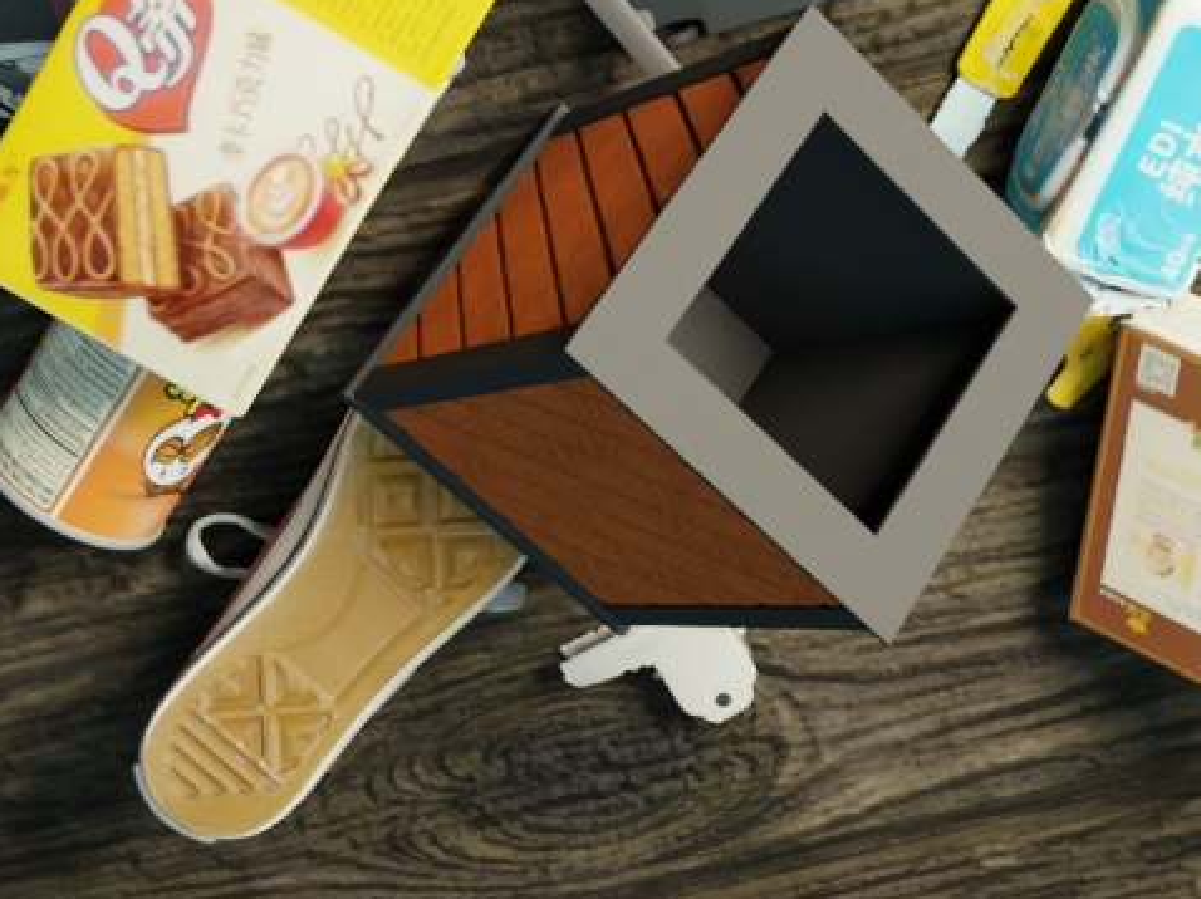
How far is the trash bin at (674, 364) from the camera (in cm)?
77.7
